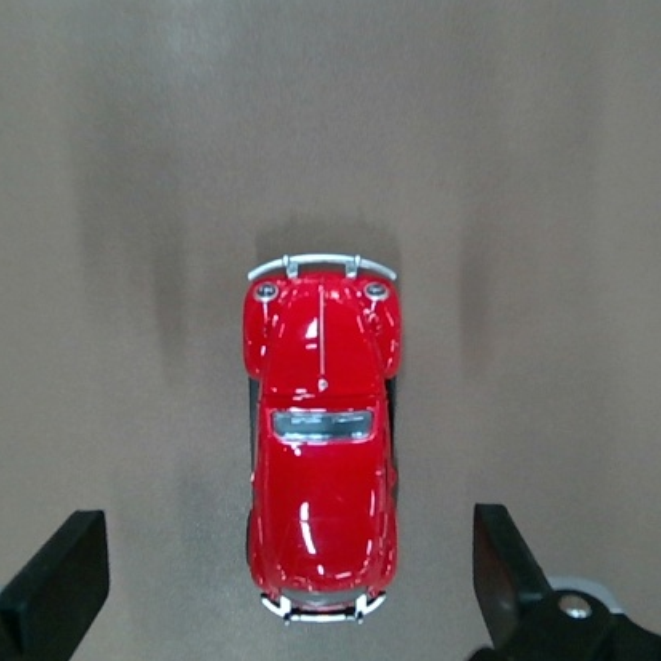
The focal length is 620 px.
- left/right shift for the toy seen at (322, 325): right 0.3 inches
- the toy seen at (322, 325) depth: 6.3 inches
